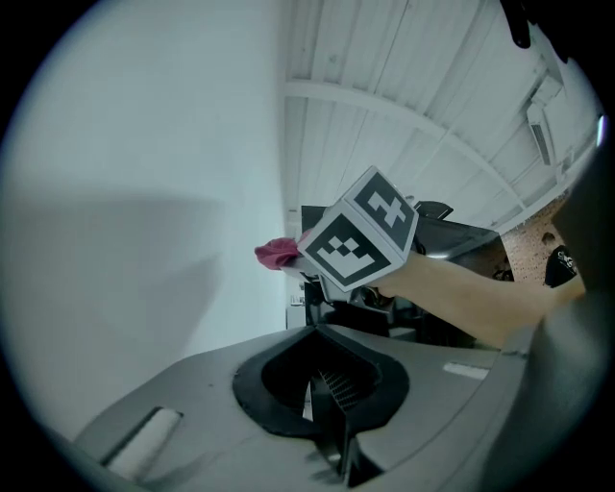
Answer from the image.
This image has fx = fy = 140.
**Give me the direct distance from pixel <416, 184> to pixel <387, 163>.
1. 0.4 m
2. 0.7 m**
2.

**Give me the direct distance from pixel <337, 175> to pixel <421, 176>.
1. 0.4 m
2. 1.2 m
3. 0.5 m
4. 0.8 m**
2.

**Give me the direct distance from pixel <382, 246> to pixel <433, 194>.
1. 7.9 m
2. 2.7 m
3. 4.6 m**
2.

**what depth is pixel <433, 194> at
1. 5.4 m
2. 1.8 m
3. 3.2 m
4. 1.1 m**
2.

**how much further back is pixel <416, 184> compared to pixel <382, 246>
1. 1.6 m
2. 3.1 m**
1.

**At what distance from the camera does pixel <320, 170> appear?
1. 1.6 m
2. 0.9 m**
1.

**Report the depth value at pixel <421, 176>.
1. 2.6 m
2. 1.6 m
3. 0.9 m**
2.

